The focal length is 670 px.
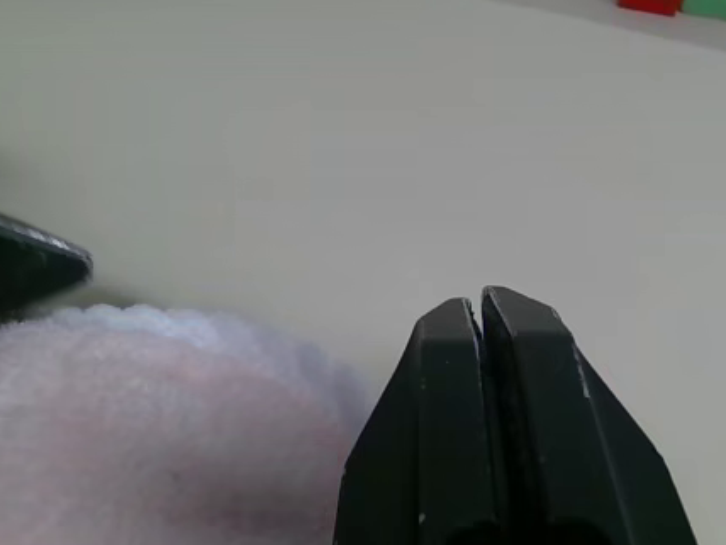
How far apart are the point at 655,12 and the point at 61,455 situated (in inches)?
18.52

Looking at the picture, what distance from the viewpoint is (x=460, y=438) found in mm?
64

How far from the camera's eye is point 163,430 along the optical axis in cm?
10.6

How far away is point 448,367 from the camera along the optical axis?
0.073m

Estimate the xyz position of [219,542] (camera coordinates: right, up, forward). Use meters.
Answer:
(-0.020, -0.037, 0.093)

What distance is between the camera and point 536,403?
0.216ft

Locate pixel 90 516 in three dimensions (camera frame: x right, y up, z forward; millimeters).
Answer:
(-39, -35, 99)

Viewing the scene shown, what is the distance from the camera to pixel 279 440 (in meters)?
0.105

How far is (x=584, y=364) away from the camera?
72mm

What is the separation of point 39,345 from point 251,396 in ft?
0.133

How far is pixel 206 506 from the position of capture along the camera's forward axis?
0.097 meters

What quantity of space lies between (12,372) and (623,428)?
97 millimetres

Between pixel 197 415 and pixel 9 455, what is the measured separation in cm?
2.8

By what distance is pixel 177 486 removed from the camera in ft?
0.328

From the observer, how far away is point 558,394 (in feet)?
0.219

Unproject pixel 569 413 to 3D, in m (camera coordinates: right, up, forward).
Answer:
(0.020, -0.014, 0.065)

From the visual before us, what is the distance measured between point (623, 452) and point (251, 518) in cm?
5.5
